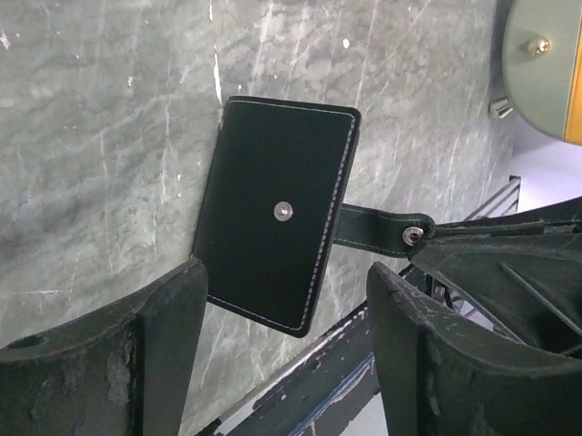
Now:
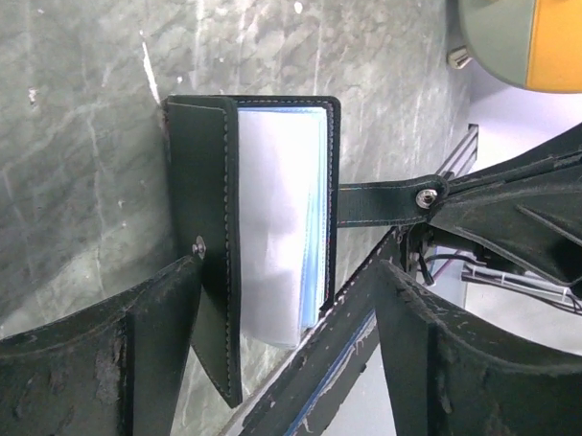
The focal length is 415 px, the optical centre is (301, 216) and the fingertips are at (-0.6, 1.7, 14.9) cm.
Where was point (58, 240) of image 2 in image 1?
[128, 195]
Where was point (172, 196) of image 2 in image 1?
[219, 180]
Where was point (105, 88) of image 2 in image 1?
[182, 84]
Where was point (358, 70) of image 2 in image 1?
[397, 104]
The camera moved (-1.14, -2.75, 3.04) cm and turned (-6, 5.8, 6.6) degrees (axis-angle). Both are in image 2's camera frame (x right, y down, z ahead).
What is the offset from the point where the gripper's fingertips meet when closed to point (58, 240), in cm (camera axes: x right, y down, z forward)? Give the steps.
Match in image 1: (128, 195)
Lens distortion: small
Corrected for the turn = (128, 195) rotated by (6, -5.8, -6.6) degrees = (71, 173)
Parallax in y = 173 - 240 = -67 px
Pixels from centre = 173 - 216 = -43 px
Depth = (focal length × move down - pixels from centre × move ahead) / parallax = (415 × (-2.75) - (-43) × 3.04) / (-67) = (-1141.25 - (-130.72)) / (-67) = -1010.53 / (-67) = 15.1 cm
Right of the camera ≈ -9.0 cm
Down from the camera ≈ 0.9 cm
From the fingertips = (right, down, depth) - fingertips = (-9.0, 0.9, 15.1) - (-0.6, 1.7, 14.9) = (-8.4, -0.8, 0.2) cm
Would the fingertips close on that exact spot? no
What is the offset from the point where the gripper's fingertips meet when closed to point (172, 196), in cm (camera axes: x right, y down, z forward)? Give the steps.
Match in image 1: (219, 180)
Lens distortion: small
Corrected for the turn = (219, 180) rotated by (6, -5.8, -6.6) degrees = (167, 147)
Parallax in y = 147 - 196 = -49 px
Pixels from centre = 147 - 216 = -69 px
Depth = (focal length × move down - pixels from centre × move ahead) / parallax = (415 × (-2.75) - (-69) × 3.04) / (-49) = (-1141.25 - (-209.76)) / (-49) = -931.49 / (-49) = 19.0 cm
Right of the camera = (x - centre x) × depth / focal length = (172 - 301) × 19.0 / 415 = -5.9 cm
Down from the camera = (y - centre y) × depth / focal length = (196 - 216) × 19.0 / 415 = -0.9 cm
From the fingertips = (right, down, depth) - fingertips = (-5.9, -0.9, 19.0) - (-0.6, 1.7, 14.9) = (-5.3, -2.6, 4.1) cm
Would the fingertips close on that exact spot? no
